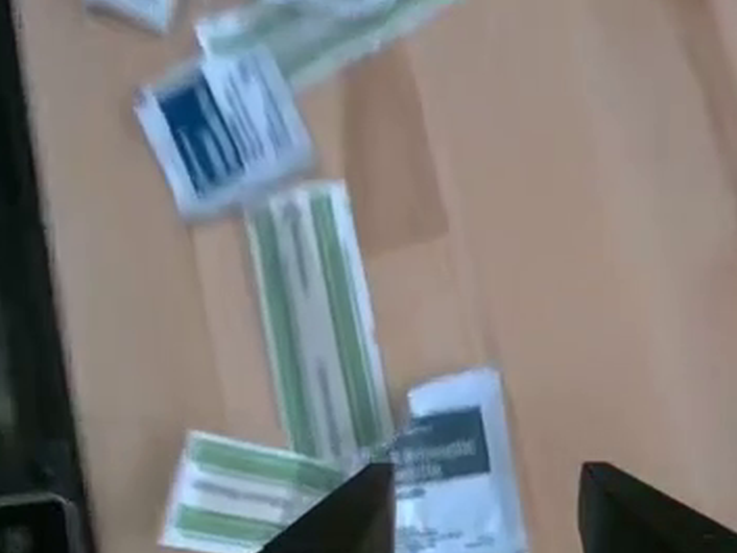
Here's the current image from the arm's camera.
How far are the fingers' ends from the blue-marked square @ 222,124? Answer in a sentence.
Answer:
From the fingertips, the distance to the blue-marked square @ 222,124 comes to 172 mm.
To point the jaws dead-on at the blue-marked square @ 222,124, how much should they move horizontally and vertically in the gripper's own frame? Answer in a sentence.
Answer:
The sideways and vertical offset from the gripper's axis to the blue-marked square @ 222,124 is 80 mm left and 54 mm up.
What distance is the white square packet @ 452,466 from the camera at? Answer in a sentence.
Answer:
Measured from the camera, the white square packet @ 452,466 is 202 mm away.
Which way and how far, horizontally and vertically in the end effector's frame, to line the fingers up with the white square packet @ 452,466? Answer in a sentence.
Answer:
In gripper coordinates, pointing the fingers straight at the white square packet @ 452,466 calls for a shift of 5 mm left and 42 mm down.
